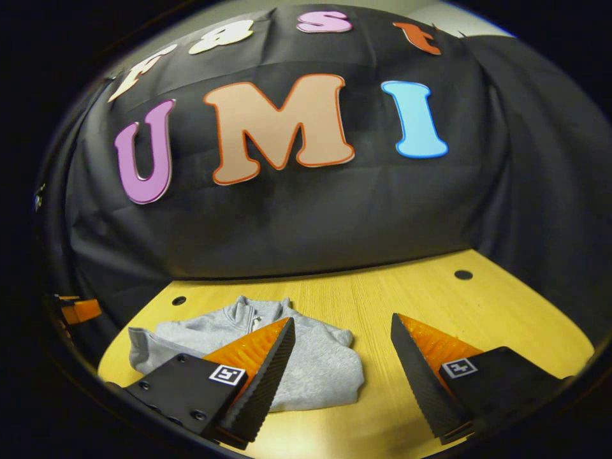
which nearer pixel (389,181) vs pixel (199,273) = pixel (389,181)
farther from lens, pixel (359,290) or pixel (299,349) = pixel (359,290)
Euclidean pixel (462,237)–pixel (389,181) (centimetres) = 29.6
farther from lens, pixel (462,237) or pixel (255,322) = pixel (462,237)
distance from camera to pixel (257,218) (centimetres) = 48.2
